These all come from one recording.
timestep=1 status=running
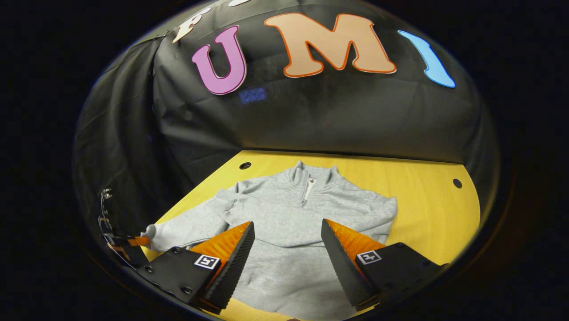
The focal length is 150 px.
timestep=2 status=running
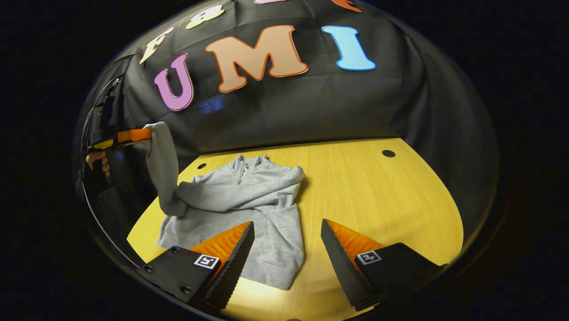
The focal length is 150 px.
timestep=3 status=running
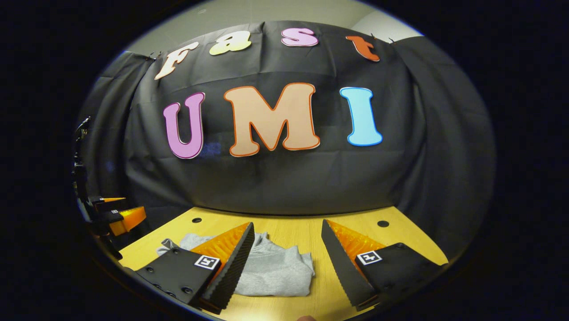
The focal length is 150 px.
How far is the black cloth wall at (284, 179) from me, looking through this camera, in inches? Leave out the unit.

21.4

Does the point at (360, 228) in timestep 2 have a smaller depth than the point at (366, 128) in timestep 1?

yes

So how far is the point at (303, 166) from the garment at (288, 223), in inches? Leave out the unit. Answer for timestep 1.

10.4

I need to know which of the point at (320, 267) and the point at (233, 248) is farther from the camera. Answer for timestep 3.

point at (320, 267)

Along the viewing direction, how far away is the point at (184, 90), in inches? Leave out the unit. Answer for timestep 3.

18.4

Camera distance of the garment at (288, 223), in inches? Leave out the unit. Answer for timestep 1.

10.8

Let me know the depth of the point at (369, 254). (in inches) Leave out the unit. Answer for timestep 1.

2.5

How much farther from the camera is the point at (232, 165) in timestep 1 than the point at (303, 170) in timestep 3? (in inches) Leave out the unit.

4.5

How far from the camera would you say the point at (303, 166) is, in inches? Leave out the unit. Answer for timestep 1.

19.6

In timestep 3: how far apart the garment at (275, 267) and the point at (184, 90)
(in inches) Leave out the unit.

34.3

